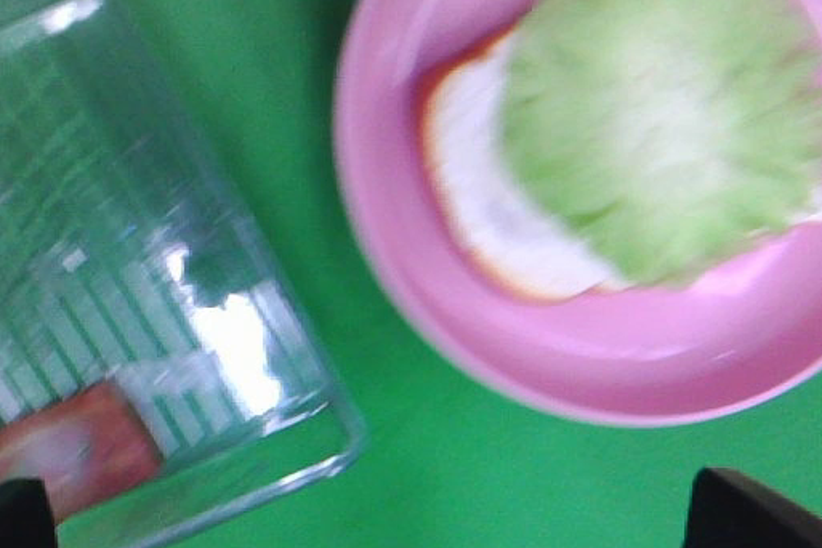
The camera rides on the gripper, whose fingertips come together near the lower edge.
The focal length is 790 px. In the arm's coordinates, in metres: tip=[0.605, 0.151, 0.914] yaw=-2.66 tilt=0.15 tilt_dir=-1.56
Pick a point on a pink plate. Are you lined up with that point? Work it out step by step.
Pink plate: pixel (636, 358)
Spot straight below the gripper: (326, 296)
Offset right in the picture ≈ 0.118 m
Offset up in the picture ≈ -0.022 m
Picture right, in the arm's axes = (cos(yaw), sin(yaw)) = (cos(-2.66), sin(-2.66)) = (-0.886, -0.463)
Picture up, in the arm's axes = (-sin(yaw), cos(yaw)) = (0.463, -0.886)
Move = offset right × picture right + offset up × picture up = 0.118 × (-0.886, -0.463) + (-0.022) × (0.463, -0.886) = (-0.115, -0.035) m
New position = tip + move = (0.605, 0.151) + (-0.115, -0.035) = (0.490, 0.116) m
Length of the move = √((-0.115)² + (-0.035)²) = 0.120 m
Lined up (within 0.02 m)? 0.120 ≥ 0.02, so no
